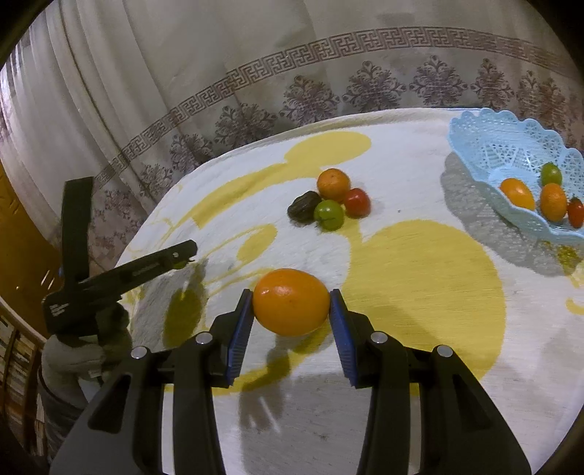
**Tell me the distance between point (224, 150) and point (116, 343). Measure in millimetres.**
Roughly 545 mm

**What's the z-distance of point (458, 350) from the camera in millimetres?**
Roughly 104 mm

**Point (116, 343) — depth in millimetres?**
Roughly 125 mm

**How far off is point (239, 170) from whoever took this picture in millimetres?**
Roughly 396 mm

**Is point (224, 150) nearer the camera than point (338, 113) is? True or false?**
False

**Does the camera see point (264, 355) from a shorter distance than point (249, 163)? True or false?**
True

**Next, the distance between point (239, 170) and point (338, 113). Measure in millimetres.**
Roughly 261 mm

